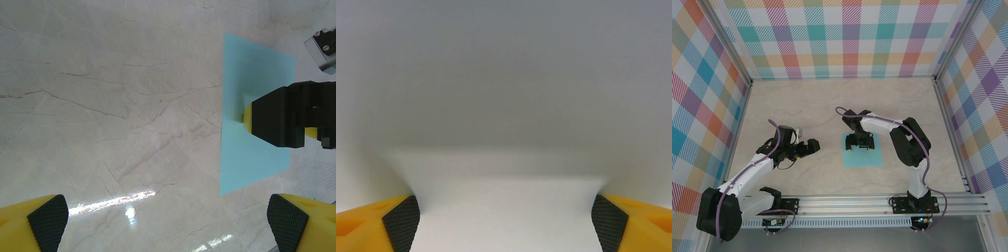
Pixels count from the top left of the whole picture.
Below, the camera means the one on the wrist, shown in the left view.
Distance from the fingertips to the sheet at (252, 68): 9.3 inches.
